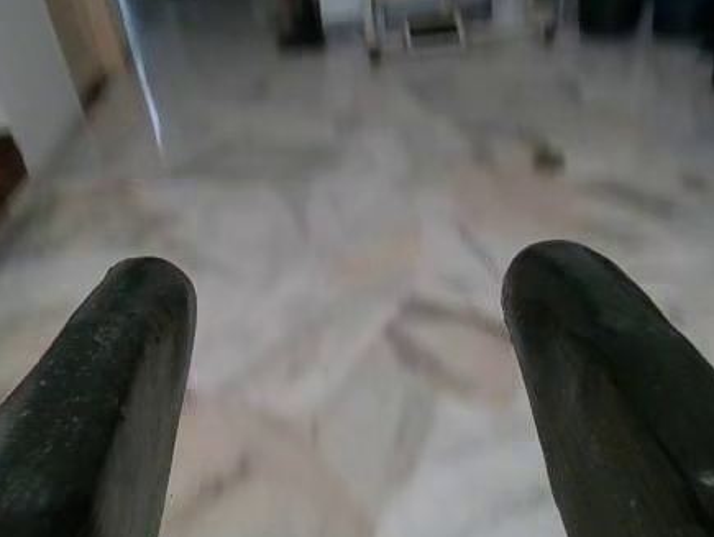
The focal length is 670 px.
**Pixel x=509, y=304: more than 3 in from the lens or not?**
yep

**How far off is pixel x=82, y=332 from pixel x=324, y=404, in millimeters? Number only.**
1134

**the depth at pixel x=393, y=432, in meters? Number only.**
1.121

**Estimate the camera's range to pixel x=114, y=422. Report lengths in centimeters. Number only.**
6.1

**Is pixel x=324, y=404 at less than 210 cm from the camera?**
yep

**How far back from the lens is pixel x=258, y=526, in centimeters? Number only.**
99.8

